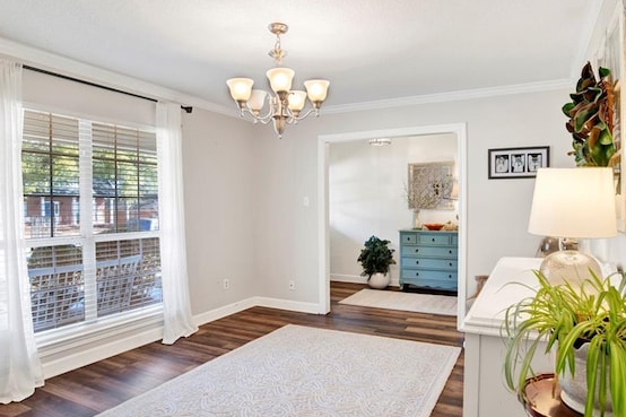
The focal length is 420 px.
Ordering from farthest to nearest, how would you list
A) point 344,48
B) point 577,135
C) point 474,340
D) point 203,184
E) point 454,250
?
point 454,250 → point 203,184 → point 344,48 → point 577,135 → point 474,340

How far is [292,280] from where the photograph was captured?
534cm

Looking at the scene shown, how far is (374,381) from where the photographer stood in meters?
3.10

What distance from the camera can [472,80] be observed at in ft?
12.7

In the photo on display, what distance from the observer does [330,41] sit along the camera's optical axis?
2.86 meters

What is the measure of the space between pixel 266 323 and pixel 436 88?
10.2ft

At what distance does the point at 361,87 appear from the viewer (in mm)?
4070

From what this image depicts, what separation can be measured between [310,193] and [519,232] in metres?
2.39

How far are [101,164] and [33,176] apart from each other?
58 centimetres

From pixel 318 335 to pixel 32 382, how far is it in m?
2.36

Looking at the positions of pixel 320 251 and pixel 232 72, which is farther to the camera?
pixel 320 251

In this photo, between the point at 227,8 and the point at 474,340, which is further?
the point at 227,8

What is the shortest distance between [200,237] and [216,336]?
1085mm

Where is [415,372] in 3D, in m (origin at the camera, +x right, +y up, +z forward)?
(0.80, -1.27, 3.24)

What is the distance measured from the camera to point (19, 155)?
3.04 m

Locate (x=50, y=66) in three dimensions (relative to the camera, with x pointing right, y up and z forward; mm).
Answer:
(-2025, 1100, 3257)

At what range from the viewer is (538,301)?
3.67ft

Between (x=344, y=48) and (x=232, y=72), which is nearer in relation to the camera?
(x=344, y=48)

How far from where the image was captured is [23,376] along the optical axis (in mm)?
3011

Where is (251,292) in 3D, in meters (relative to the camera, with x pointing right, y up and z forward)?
(-0.80, -1.09, 5.51)

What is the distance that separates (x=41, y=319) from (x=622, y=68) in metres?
4.00

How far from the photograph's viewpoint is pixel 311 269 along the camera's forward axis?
205 inches

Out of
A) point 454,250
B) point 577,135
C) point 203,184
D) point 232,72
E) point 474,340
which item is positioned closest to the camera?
point 474,340
